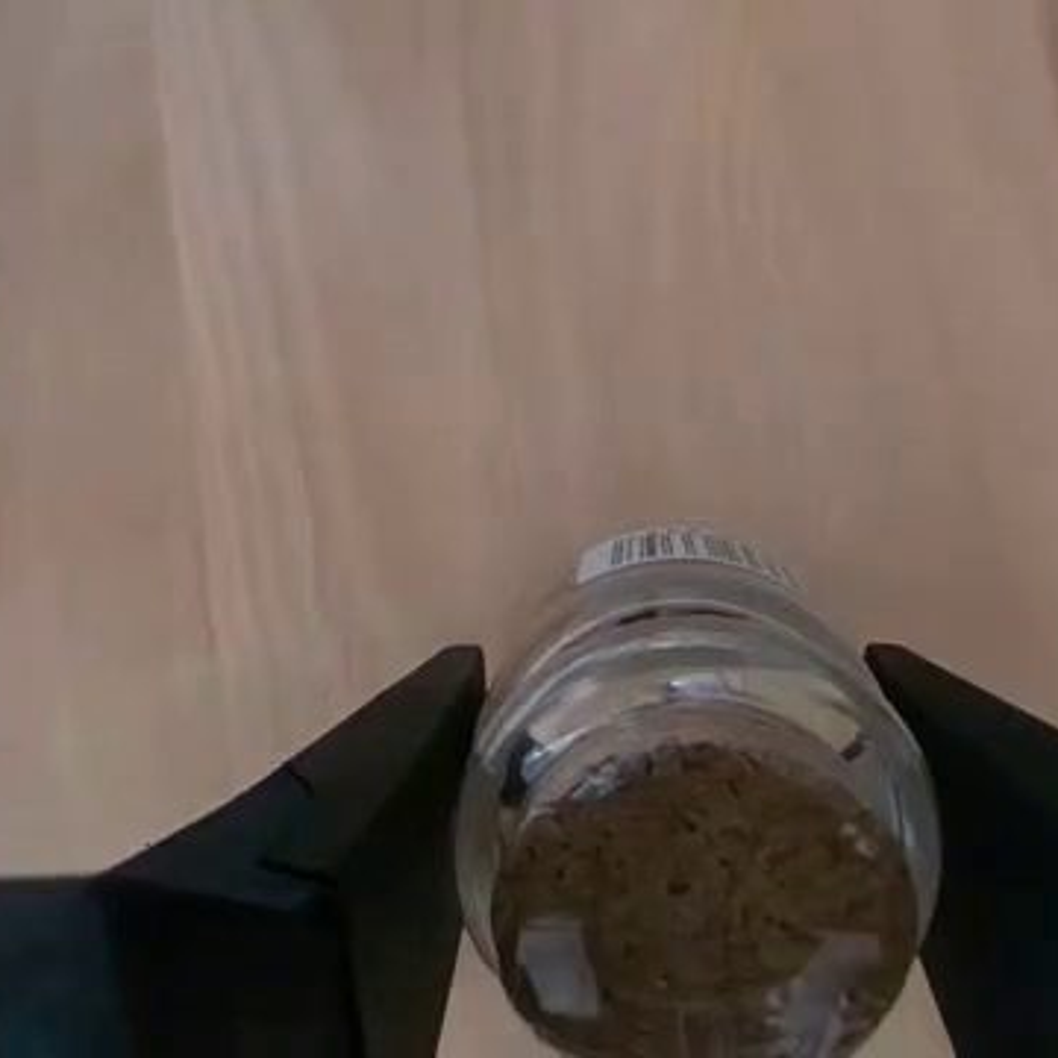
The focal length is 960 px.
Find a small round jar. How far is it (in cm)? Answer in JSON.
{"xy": [700, 818], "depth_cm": 7.2}
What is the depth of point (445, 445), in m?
0.139
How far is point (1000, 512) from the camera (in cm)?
13.9
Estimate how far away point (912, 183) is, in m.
0.145
